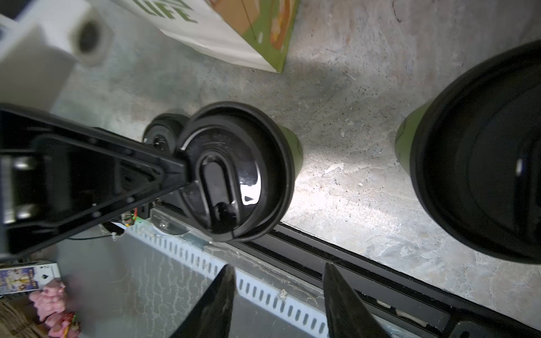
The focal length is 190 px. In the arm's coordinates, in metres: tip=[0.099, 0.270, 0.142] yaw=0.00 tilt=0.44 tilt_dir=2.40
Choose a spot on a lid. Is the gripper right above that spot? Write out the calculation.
Lid: pixel (476, 162)
Spot straight below the gripper: (314, 193)
Gap right in the image ≈ 0.081 m
Gap up in the image ≈ 0.055 m
Image right, in the arm's axes = (cos(yaw), sin(yaw)) = (cos(0.00), sin(0.00)) = (1.000, 0.000)
Image up, in the arm's axes = (-sin(yaw), cos(yaw)) = (0.000, 1.000)
Move = gap right × image right + gap up × image up = 0.081 × (1.000, 0.000) + 0.055 × (0.000, 1.000) = (0.081, 0.055) m
Goal = tip + move = (0.099, 0.270) + (0.081, 0.055) = (0.180, 0.325) m
Distance to move = √(0.081² + 0.055²) = 0.098 m
Lined up (within 0.02 m)? 0.098 ≥ 0.02, so no
